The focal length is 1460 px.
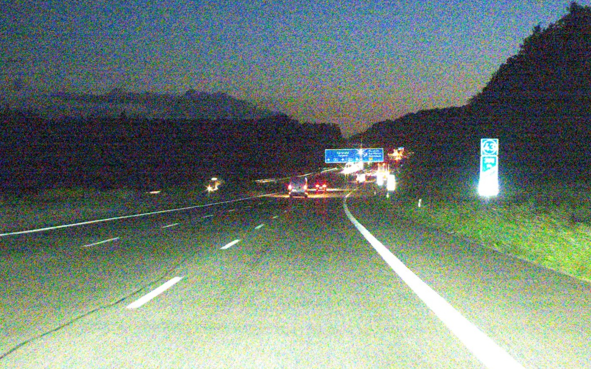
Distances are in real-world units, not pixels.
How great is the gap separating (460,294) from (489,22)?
3691 centimetres

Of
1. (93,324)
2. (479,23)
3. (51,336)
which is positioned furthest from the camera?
(479,23)

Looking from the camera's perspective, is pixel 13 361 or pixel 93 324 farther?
pixel 93 324

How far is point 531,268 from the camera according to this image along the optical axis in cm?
2862

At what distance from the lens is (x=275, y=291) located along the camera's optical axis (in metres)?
22.0

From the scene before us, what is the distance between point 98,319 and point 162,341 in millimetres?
2591

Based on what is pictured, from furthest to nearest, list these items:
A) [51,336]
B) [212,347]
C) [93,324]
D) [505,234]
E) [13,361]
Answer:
[505,234]
[93,324]
[51,336]
[212,347]
[13,361]

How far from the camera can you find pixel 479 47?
56.8 m

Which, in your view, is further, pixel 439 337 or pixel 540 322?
pixel 540 322

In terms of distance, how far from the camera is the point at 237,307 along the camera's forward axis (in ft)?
62.8

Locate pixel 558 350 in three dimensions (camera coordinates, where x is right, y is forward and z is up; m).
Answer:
(2.55, 14.07, -1.61)

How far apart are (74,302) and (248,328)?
4326 mm

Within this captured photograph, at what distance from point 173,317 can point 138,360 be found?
427cm

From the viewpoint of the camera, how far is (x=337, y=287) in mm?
23122

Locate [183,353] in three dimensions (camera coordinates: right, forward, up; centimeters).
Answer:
(-105, 1369, -157)

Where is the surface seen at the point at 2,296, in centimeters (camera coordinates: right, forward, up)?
(-409, 2041, -156)

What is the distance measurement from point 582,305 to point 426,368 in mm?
7559

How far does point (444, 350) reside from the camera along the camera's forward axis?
14.0 metres

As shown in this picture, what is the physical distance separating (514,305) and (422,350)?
19.3 feet

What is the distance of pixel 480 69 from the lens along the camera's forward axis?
57116mm

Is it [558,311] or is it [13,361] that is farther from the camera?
[558,311]

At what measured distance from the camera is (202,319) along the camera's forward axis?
17.4 meters

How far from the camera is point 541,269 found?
28.6 m
